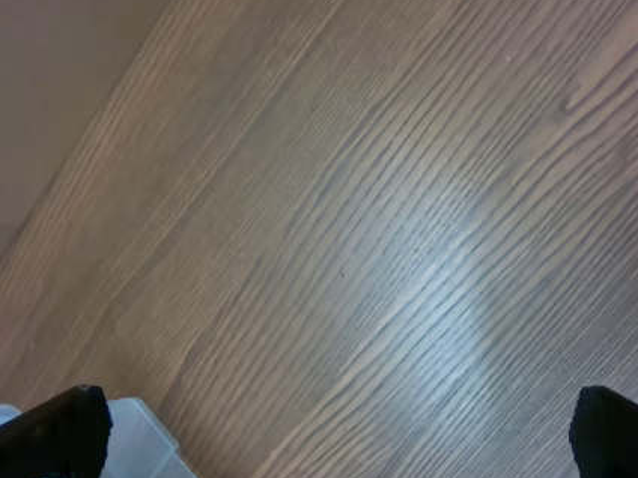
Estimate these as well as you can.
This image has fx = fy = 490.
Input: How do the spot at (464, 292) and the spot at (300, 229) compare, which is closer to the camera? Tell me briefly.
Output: The spot at (464, 292), I think.
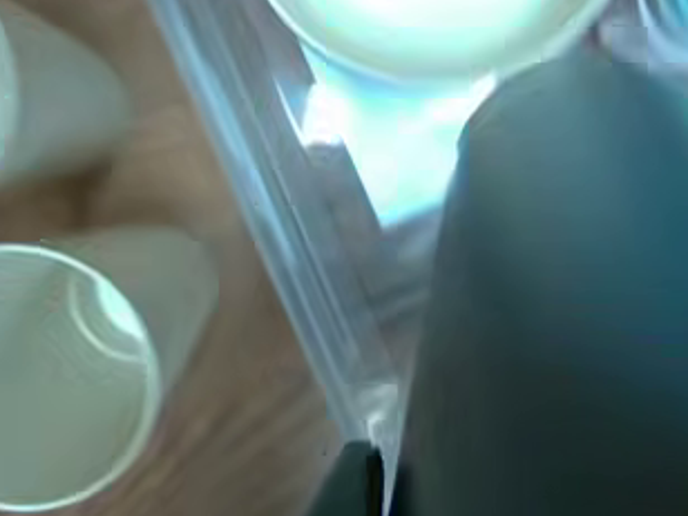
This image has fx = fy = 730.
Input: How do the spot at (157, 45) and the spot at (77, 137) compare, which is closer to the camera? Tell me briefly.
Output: The spot at (77, 137), I think.
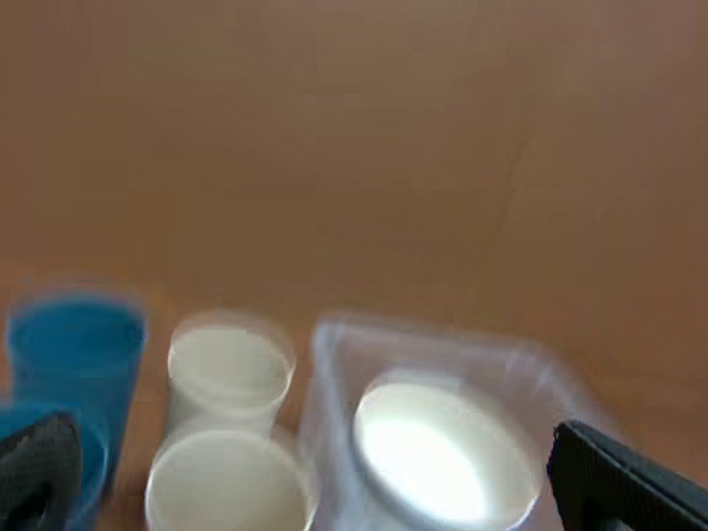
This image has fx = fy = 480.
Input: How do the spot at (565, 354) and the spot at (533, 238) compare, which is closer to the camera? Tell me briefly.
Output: The spot at (533, 238), I think.
